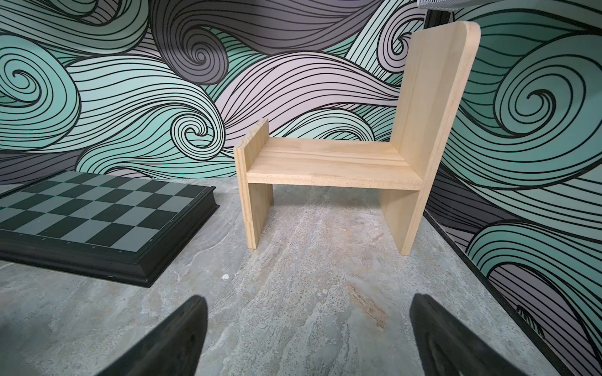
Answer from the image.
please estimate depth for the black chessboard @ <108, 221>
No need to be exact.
Approx. 28 cm.

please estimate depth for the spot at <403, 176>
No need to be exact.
Approx. 26 cm.

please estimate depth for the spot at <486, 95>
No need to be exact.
Approx. 33 cm.

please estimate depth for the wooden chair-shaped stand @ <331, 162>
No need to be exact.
Approx. 28 cm.

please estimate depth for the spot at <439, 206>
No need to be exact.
Approx. 44 cm.

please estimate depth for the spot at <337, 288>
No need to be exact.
Approx. 25 cm.

